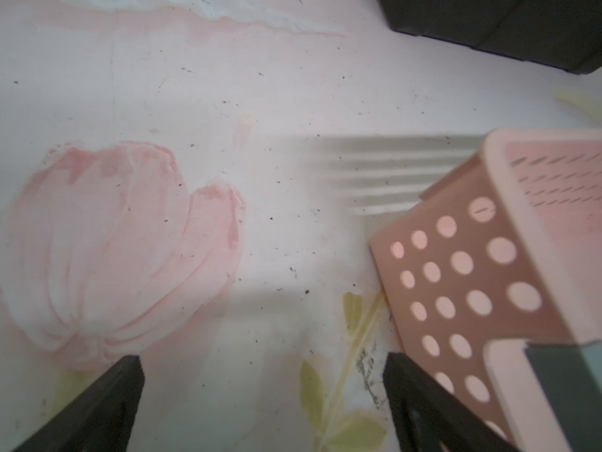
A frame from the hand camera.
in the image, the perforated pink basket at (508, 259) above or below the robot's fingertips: above
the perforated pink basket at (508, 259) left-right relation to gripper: right
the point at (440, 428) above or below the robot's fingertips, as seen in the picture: below
